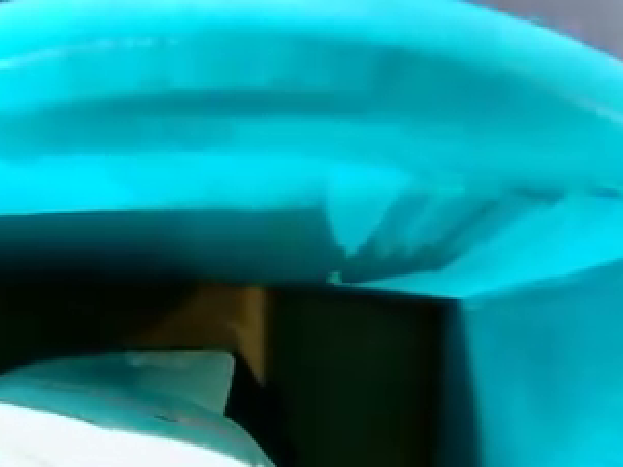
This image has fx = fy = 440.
how far away is point x=556, y=363 from point x=601, y=402
[m]
0.019m

Distance, point x=458, y=345 to point x=595, y=283 (m)?
0.073m

How far from the camera would you say point x=458, y=345 is (m)?
0.145m

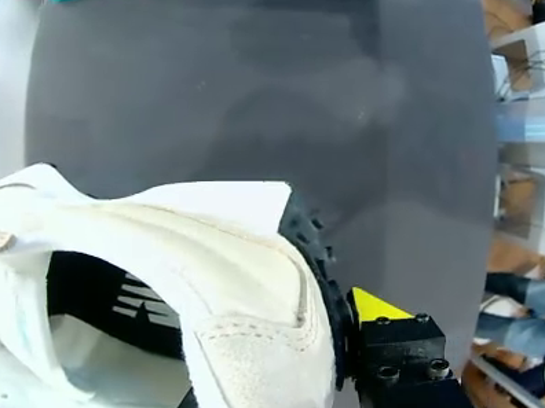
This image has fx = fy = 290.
how far away is point x=538, y=239 from point x=388, y=265
[m]
1.038m

Distance, point x=249, y=172 to point x=336, y=269 (m)?
0.225m

How far from the camera would you say point x=388, y=265 is (m)?
0.506m

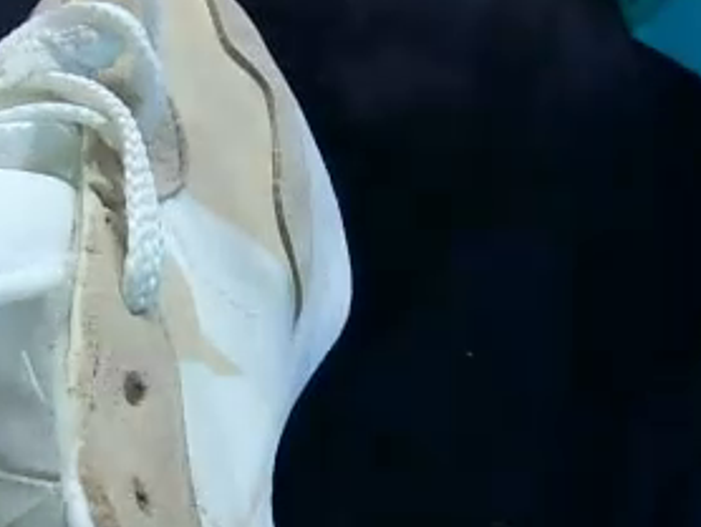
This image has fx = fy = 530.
how far away is point x=583, y=440 from point x=505, y=389
[m]
0.049m

Distance, point x=540, y=442 to point x=644, y=301 (m)?
0.094m

How far from the camera would you say point x=505, y=389 is (m)?
0.214m

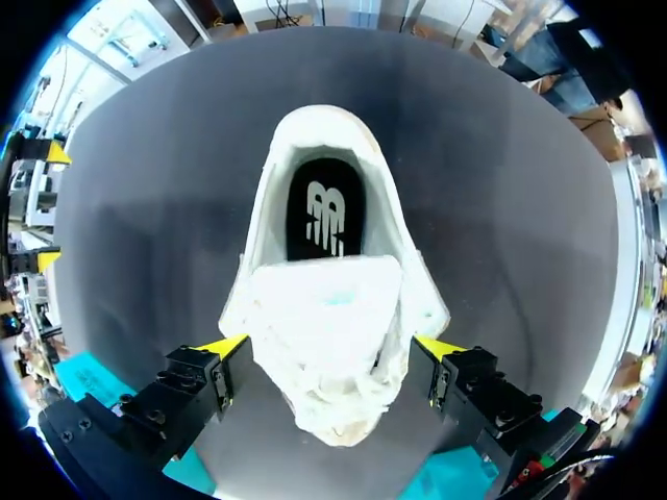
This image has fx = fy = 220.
how far away is point x=490, y=127 from point x=415, y=423
[m]
0.398m

Distance, point x=214, y=202 to point x=191, y=105 (m)?
0.166m

How far from the camera would you say point x=415, y=423 is (m)?
0.211m

